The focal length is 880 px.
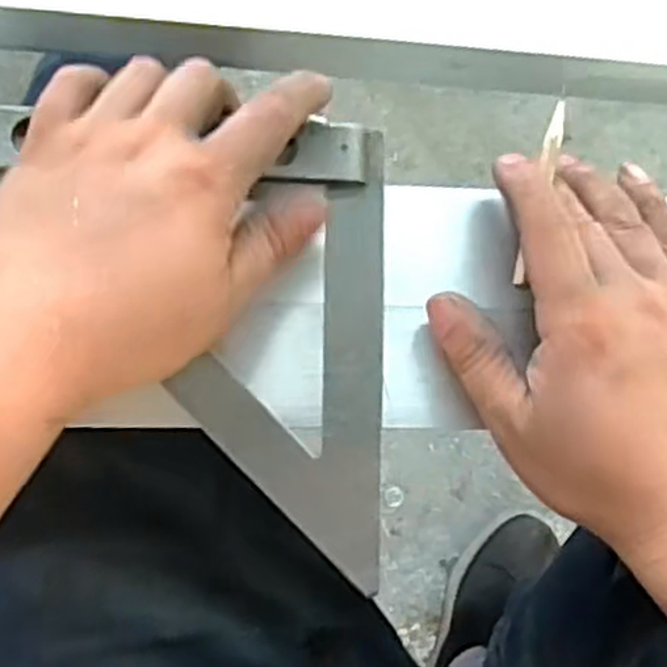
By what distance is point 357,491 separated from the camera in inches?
14.01

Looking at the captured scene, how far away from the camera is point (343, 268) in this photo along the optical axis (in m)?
0.358

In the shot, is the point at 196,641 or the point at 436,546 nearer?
the point at 196,641

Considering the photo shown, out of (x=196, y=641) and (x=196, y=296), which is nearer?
(x=196, y=296)

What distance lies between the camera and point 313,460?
35.5 cm

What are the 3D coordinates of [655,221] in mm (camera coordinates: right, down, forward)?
(130, -45, 354)

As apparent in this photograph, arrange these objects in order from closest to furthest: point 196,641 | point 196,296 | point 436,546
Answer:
1. point 196,296
2. point 196,641
3. point 436,546

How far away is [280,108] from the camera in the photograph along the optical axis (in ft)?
1.060

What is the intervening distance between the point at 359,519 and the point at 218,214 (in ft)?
0.443

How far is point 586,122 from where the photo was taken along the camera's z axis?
2.788ft

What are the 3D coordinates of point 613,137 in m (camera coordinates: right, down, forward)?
(0.273, -0.190, 0.857)

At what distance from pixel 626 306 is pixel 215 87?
172 mm

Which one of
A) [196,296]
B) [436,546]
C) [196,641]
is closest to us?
[196,296]

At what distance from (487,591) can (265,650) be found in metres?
0.463

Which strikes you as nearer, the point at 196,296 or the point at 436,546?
the point at 196,296

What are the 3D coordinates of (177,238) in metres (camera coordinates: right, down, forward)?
(-0.053, -0.032, 0.302)

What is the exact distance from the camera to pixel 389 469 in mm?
841

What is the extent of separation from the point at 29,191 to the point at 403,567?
0.615 meters

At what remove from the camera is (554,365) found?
1.035 ft

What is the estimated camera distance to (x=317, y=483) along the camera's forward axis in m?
0.354

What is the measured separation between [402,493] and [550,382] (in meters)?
0.536

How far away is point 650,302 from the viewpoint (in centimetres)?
31.7

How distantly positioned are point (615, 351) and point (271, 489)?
143 millimetres
